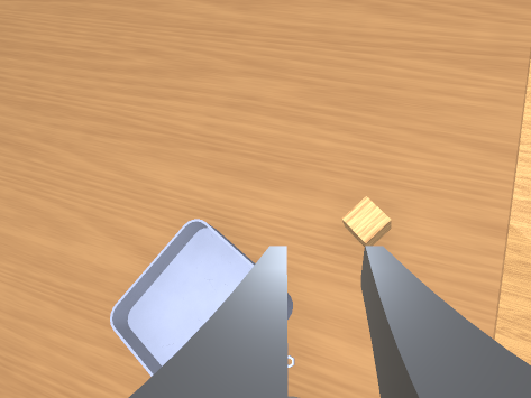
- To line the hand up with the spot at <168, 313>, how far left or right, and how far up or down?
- left: 5.3 inches and down: 11.5 inches
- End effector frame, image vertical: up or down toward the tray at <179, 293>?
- down
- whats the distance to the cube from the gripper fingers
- 12.3 inches
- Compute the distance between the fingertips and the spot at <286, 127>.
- 16.2 inches
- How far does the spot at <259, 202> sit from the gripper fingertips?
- 14.8 inches
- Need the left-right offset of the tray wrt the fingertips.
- left: 4.9 inches
